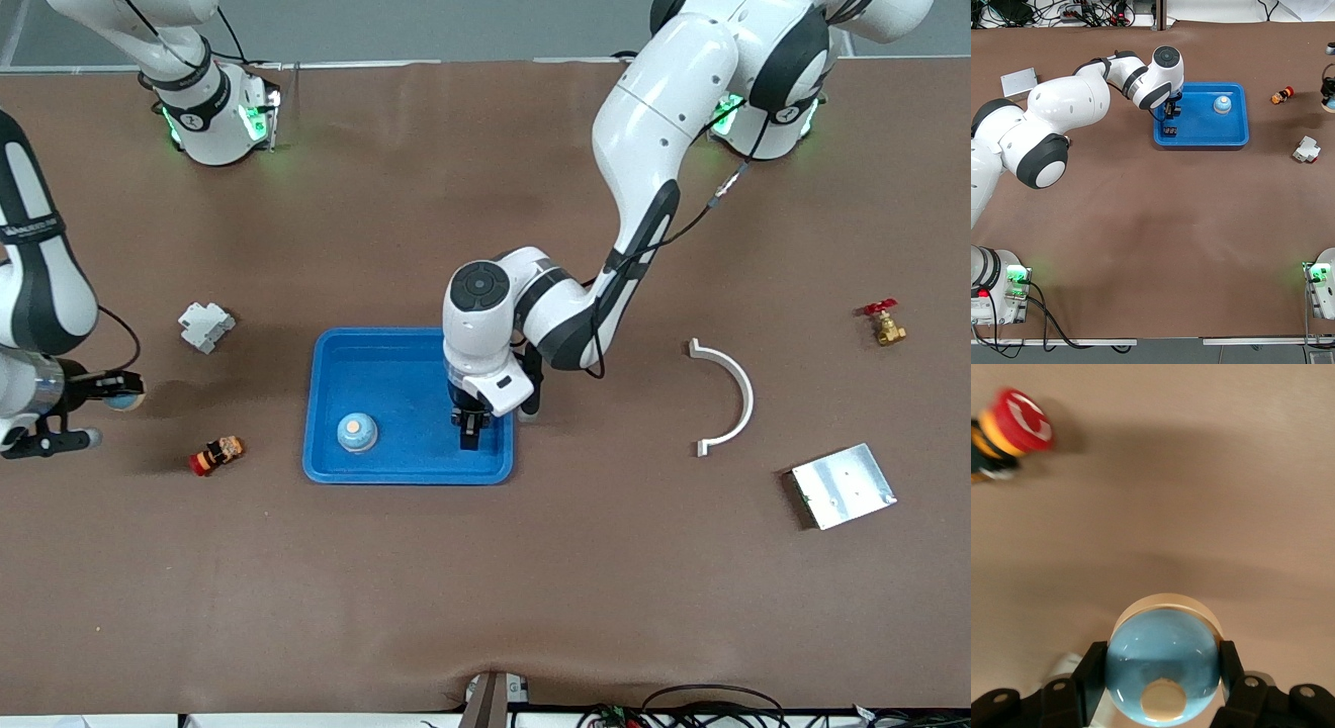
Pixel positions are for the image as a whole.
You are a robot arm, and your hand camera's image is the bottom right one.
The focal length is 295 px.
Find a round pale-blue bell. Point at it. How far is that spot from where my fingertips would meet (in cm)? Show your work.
Where the fingertips would meet: pixel (1162, 653), depth ≈ 16.4 cm
Round pale-blue bell: pixel (1163, 663), depth ≈ 12.8 cm
Forward = object depth - fingertip depth = 12.8 - 16.4 = -3.6 cm
Right of the fingertips ≈ 0.3 cm
Down from the fingertips ≈ -0.9 cm
Distance = √(forward² + right² + down²) = √((-3.6)² + 0.3² + (-0.9)²) = 3.7 cm
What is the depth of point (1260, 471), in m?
0.199
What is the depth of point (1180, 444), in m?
0.197
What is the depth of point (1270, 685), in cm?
11.7
